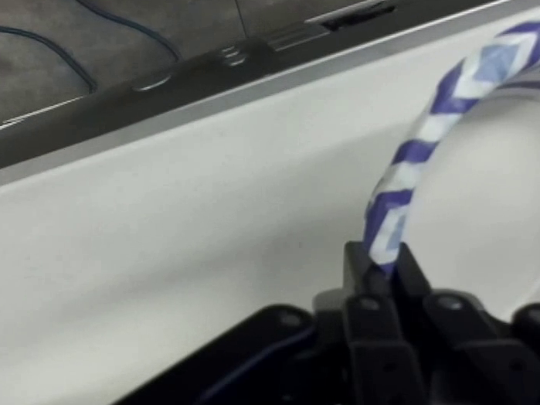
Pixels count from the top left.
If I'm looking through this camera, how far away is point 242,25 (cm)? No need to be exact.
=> about 101 cm
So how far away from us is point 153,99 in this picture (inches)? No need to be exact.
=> about 10 in
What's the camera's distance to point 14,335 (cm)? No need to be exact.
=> about 21 cm
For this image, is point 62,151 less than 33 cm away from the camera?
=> yes
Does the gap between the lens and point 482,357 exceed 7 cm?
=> yes
